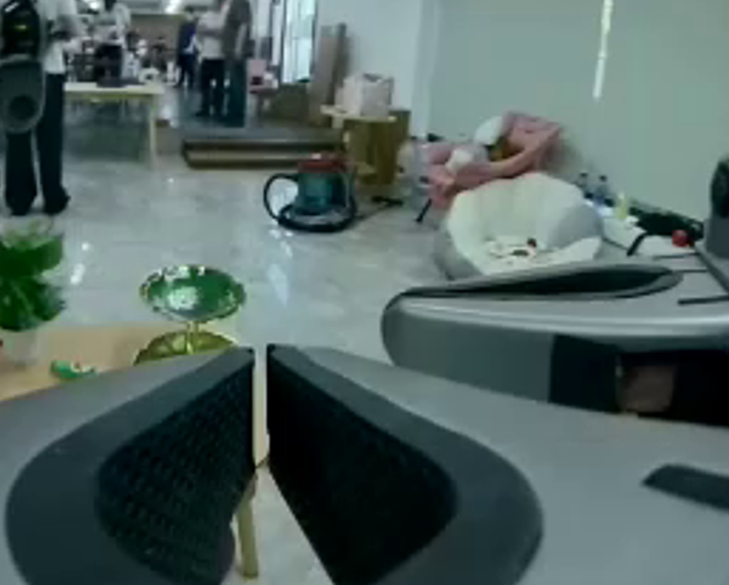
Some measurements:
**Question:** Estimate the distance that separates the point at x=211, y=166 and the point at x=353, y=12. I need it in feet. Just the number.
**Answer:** 7.9

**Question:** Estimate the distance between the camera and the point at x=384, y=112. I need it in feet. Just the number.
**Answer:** 10.1

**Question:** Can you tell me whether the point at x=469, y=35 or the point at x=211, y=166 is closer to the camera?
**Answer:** point at x=469, y=35

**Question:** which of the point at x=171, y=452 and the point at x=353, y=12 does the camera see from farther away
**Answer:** point at x=353, y=12

